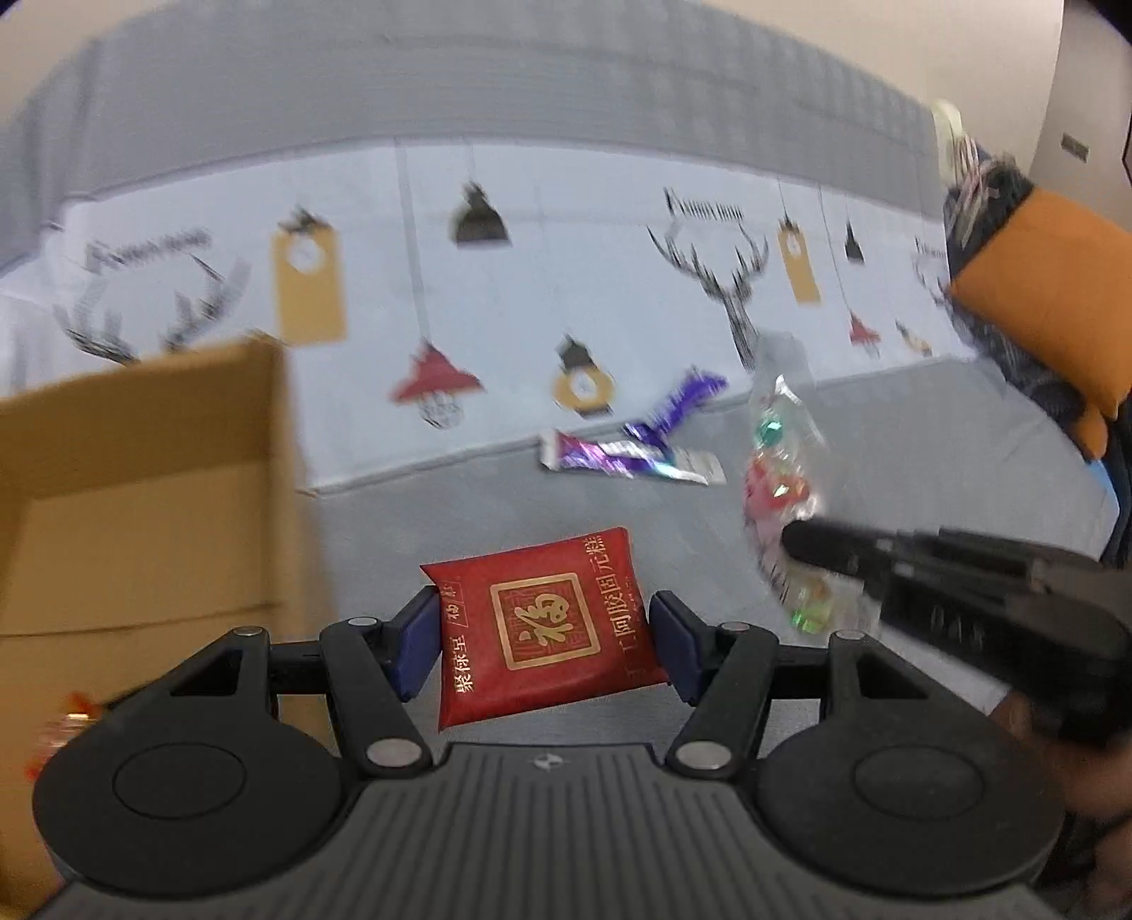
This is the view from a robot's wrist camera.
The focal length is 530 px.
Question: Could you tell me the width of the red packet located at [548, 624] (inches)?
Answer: 2.2 in wide.

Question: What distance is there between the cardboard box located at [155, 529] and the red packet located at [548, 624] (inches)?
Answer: My estimate is 12.6 in.

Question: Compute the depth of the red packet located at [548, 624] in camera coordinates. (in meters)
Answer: I'd say 0.135 m.

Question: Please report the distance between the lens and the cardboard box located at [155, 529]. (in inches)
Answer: It's roughly 11.5 in from the lens.

